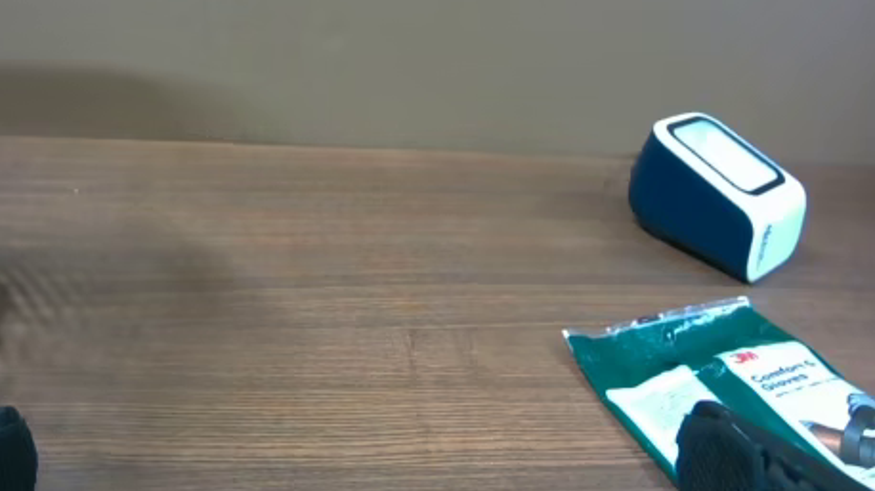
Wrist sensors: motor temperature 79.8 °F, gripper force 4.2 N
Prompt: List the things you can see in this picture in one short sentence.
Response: There is a blue and white device and a green 3M glove packet on a brown wooden surface, with a plain wall behind and dark gripper tips at the bottom edge.

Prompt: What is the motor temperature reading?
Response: 79.8 °F

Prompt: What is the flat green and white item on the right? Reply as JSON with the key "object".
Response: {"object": "packet of gloves"}

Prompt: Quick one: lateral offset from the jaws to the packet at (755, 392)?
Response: right: 21.5 cm

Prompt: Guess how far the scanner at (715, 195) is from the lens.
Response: about 45.1 cm

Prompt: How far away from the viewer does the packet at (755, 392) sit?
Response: about 33.1 cm

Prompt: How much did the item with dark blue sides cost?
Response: I can't tell its price from a photo.

